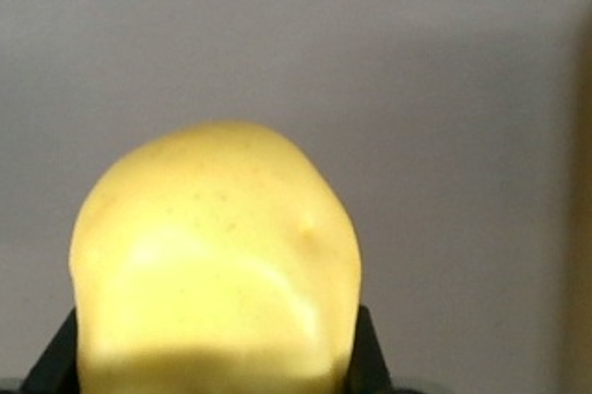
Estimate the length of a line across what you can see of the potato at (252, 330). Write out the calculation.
Physical size ≈ 5.3 cm
Edges: (78, 330), (352, 330)
Apparent size = 352 − 78 = 274 px
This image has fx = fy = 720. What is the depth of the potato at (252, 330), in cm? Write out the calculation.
Distance from the camera = focal length × physical size / apparent size = 720 × 5.3 / 274 = 13.9 cm
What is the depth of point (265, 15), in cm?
33.2
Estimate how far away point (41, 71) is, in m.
0.341
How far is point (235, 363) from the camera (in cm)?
13.0
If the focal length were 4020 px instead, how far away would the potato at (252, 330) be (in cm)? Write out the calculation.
Distance from the camera = focal length × physical size / apparent size = 4020 × 5.3 / 274 = 77.8 cm
